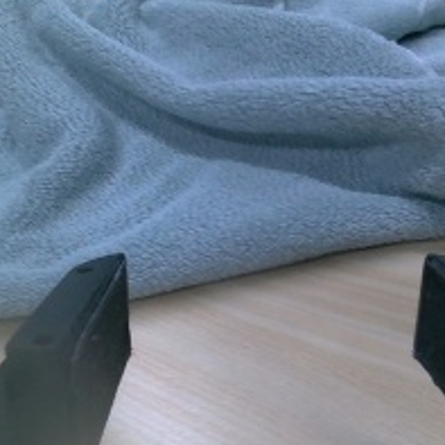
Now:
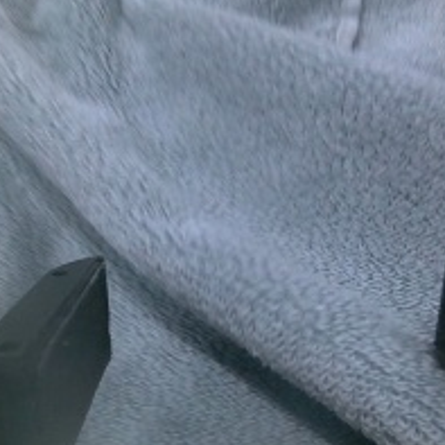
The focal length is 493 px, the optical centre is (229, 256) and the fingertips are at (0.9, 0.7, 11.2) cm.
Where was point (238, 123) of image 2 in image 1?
[224, 56]
